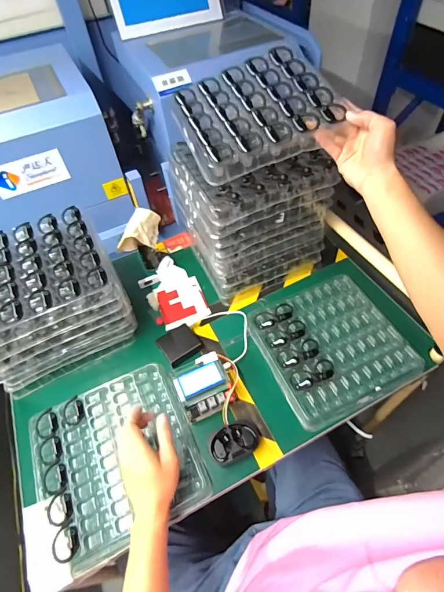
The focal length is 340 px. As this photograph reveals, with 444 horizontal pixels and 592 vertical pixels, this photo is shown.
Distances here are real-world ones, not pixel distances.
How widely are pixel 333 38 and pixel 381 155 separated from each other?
1.55 m

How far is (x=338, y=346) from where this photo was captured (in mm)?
664

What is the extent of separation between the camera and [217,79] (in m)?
0.62

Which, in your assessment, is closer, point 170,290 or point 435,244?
point 435,244

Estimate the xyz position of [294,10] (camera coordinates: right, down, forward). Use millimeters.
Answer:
(391, -1550, 1820)

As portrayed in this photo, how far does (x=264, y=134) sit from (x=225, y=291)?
13.03 inches

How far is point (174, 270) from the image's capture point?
82.1cm

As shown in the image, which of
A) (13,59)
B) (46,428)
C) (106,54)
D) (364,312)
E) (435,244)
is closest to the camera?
(435,244)

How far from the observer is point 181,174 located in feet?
2.22

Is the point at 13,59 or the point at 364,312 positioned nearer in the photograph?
the point at 364,312

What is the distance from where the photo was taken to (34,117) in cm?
72.3

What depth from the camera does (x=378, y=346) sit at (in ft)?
2.19

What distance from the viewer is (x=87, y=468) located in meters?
0.57

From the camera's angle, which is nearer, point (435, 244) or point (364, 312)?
point (435, 244)

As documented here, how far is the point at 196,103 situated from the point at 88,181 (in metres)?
0.38

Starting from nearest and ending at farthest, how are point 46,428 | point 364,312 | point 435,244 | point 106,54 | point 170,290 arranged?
point 435,244 → point 46,428 → point 364,312 → point 170,290 → point 106,54

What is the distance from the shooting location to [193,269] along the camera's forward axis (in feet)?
2.70

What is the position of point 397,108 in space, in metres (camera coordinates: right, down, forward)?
(0.847, -0.906, 1.617)

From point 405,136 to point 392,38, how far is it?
0.79 meters

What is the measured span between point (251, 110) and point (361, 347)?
0.47m

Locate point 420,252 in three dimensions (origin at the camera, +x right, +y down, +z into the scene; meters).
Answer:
(0.271, -0.059, 0.458)

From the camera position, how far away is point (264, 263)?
730 millimetres

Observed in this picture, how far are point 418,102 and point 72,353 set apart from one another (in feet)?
5.99
